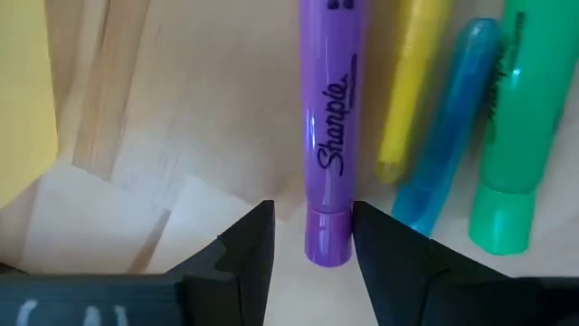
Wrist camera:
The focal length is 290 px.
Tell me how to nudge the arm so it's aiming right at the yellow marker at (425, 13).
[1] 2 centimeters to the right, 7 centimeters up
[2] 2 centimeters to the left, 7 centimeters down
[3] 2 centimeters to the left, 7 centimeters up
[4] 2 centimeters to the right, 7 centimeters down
1
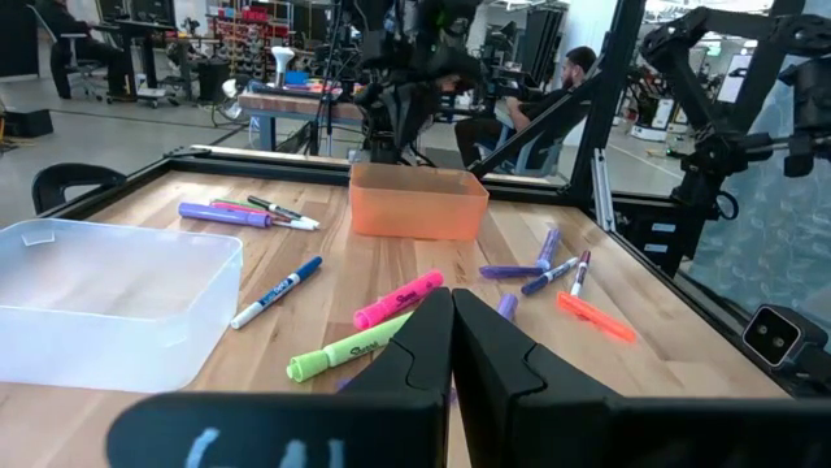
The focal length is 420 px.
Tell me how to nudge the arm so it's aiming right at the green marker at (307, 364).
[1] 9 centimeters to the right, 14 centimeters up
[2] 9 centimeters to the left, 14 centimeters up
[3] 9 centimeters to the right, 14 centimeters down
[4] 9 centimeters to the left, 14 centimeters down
4
